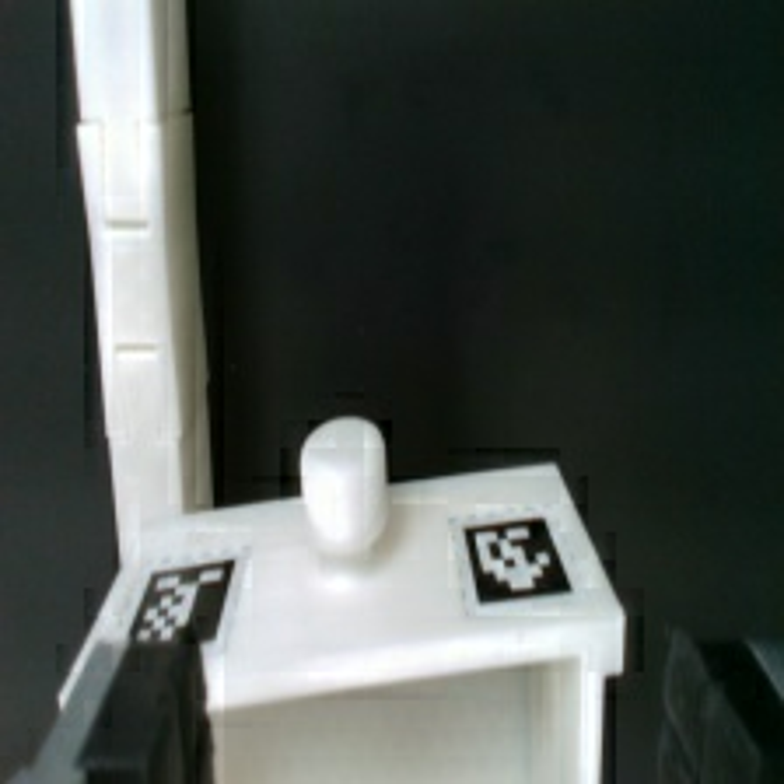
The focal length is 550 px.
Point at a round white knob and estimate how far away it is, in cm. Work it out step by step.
Location: (344, 484)
Endpoints: (302, 488), (386, 488)
Span in the image = 386 − 302 = 84 px
Physical span ≈ 1.8 cm
Distance = focal length × physical span / span in the image = 550 × 1.8 / 84 = 11.8 cm
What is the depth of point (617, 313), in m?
0.194
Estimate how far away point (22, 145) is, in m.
0.176
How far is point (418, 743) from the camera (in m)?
0.163
